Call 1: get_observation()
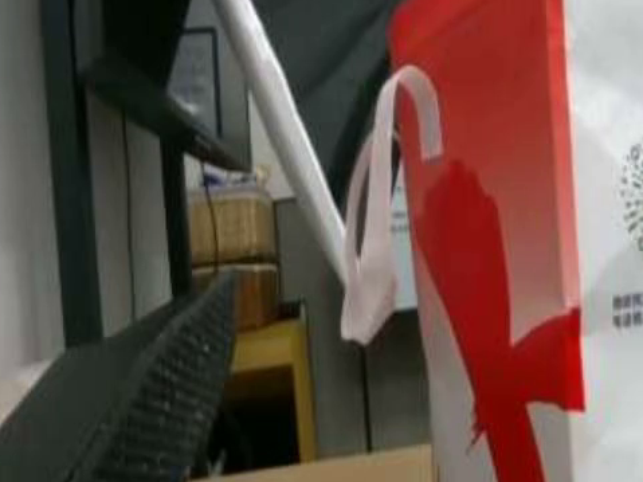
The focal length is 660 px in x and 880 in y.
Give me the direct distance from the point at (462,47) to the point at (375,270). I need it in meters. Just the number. 0.096
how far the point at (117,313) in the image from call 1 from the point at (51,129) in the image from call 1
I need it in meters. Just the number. 0.256
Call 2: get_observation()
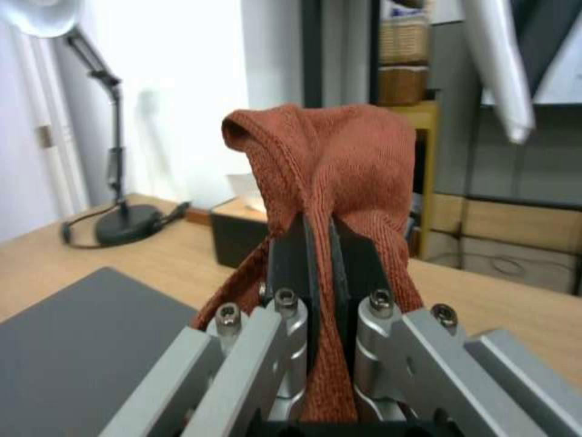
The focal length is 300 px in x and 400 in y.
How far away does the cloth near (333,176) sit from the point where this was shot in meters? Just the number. 0.145
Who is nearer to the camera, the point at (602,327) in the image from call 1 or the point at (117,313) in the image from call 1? point at (602,327) in the image from call 1
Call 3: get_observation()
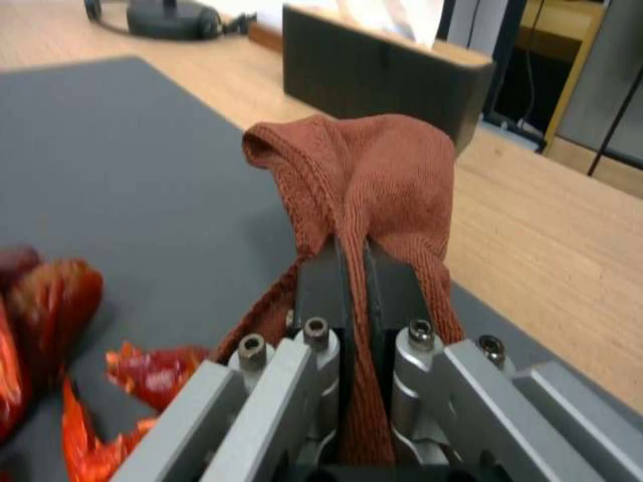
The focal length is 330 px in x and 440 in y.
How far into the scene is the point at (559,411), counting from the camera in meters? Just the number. 0.068
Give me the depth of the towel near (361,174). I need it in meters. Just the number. 0.156
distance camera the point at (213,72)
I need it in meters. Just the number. 0.484
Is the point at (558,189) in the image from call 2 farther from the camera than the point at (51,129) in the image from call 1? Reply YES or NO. YES
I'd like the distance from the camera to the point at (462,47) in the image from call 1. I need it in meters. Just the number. 0.316
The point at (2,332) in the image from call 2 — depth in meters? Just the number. 0.434
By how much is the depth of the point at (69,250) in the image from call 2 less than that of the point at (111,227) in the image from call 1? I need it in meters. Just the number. 0.498
